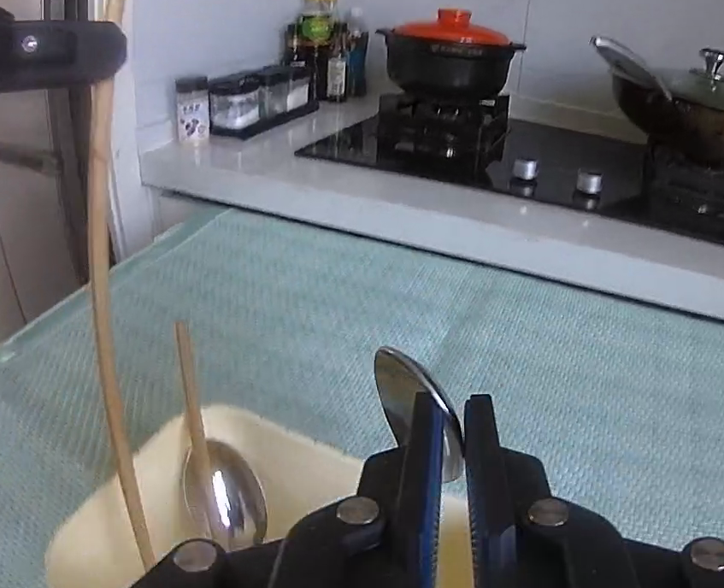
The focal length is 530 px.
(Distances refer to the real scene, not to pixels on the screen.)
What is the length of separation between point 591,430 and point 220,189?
58.4 cm

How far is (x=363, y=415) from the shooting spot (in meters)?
0.415

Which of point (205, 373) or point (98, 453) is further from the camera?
point (205, 373)

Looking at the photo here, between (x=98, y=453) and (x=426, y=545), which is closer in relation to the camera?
(x=426, y=545)

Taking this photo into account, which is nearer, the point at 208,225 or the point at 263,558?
the point at 263,558

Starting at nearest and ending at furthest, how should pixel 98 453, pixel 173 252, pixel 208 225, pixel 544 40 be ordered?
1. pixel 98 453
2. pixel 173 252
3. pixel 208 225
4. pixel 544 40

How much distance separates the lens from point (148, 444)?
0.739 ft

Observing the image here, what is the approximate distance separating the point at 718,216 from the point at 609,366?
0.359 m

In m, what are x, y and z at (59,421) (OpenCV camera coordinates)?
(-0.263, 0.110, 0.389)

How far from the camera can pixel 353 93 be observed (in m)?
1.112

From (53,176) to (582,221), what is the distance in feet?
2.927

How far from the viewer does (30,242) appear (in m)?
1.011

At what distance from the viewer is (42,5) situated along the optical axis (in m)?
0.678

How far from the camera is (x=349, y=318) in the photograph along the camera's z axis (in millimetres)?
519

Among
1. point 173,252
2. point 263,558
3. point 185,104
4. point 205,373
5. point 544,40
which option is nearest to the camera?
point 263,558

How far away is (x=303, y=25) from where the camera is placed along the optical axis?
997 millimetres

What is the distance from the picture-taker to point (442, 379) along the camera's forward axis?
45.0 centimetres

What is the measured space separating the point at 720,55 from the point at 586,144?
0.312 metres

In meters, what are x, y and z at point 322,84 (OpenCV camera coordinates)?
(-0.095, -0.446, 1.066)

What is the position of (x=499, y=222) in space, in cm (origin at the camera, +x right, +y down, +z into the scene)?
(15.6, -8.1, 58.2)

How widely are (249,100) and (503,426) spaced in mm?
693

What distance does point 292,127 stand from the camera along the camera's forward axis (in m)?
0.902
